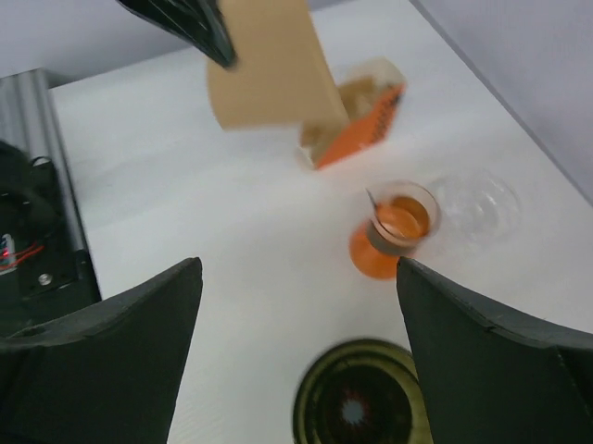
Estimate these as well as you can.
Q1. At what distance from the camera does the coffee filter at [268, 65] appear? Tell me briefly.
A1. Looks like 251 mm.

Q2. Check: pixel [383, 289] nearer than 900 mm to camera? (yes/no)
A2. Yes.

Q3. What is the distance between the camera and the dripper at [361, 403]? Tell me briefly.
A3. Maybe 318 mm.

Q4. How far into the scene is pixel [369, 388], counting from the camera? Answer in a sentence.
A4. The camera is 308 mm from pixel [369, 388].

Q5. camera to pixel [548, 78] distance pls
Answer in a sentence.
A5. It's 553 mm away.

